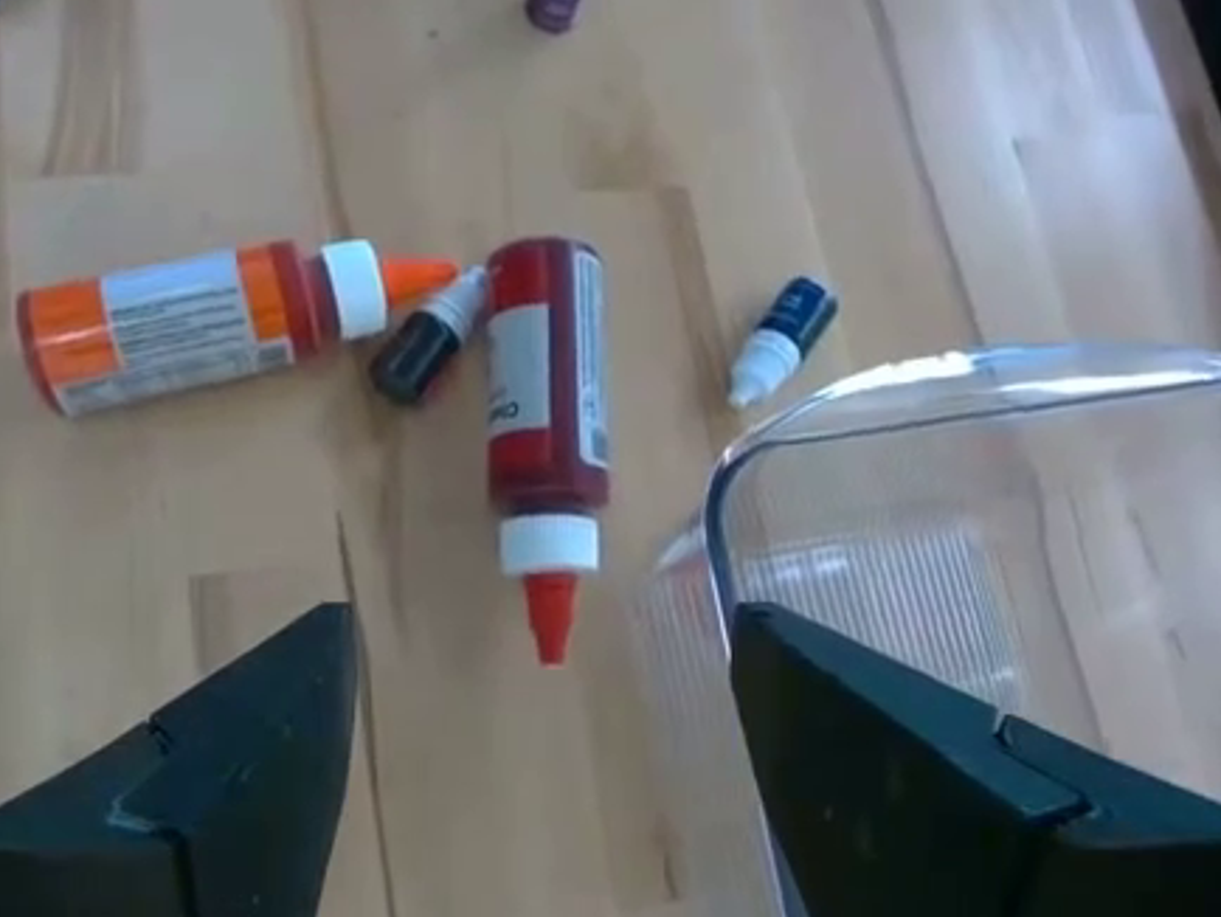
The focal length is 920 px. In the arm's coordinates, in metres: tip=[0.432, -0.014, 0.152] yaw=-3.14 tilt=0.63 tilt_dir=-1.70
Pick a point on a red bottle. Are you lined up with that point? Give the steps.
Red bottle: pixel (541, 361)
Where the gripper would land if lowered vertically: (465, 712)
Offset right in the image ~ 0.018 m
Offset up in the image ~ 0.093 m
Image right, in the arm's axes = (cos(yaw), sin(yaw)) = (cos(-3.14), sin(-3.14)) = (-1.000, -0.002)
Image up, in the arm's axes = (-sin(yaw), cos(yaw)) = (0.002, -1.000)
Move = offset right * image right + offset up * image up = 0.018 * (-1.000, -0.002) + 0.093 * (0.002, -1.000) = (-0.018, -0.093) m
Goal = tip + move = (0.432, -0.014) + (-0.018, -0.093) = (0.414, -0.107) m
Length of the move = sqrt((-0.018)**2 + (-0.093)**2) = 0.095 m
Lined up (within 0.02 m)? 0.095 >= 0.02, so no
